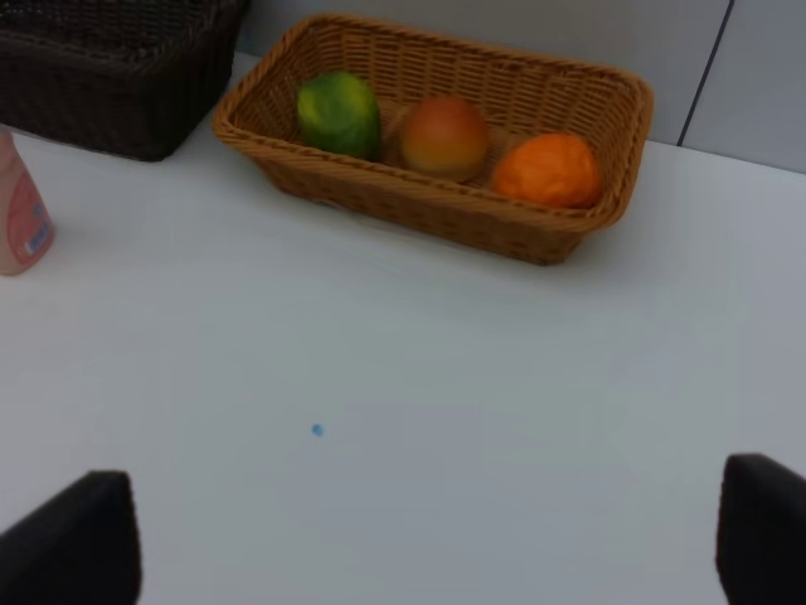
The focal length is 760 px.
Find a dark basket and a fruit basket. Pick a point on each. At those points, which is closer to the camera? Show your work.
Dark basket: pixel (110, 76), depth ≈ 50.7 cm
Fruit basket: pixel (527, 93), depth ≈ 59.2 cm
Comparison: 50.7 < 59.2
Answer: dark basket
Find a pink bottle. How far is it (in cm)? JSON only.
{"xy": [27, 227], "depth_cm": 49.0}
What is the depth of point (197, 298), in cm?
49.6
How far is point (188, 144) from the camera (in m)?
0.60
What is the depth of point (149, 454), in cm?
42.0
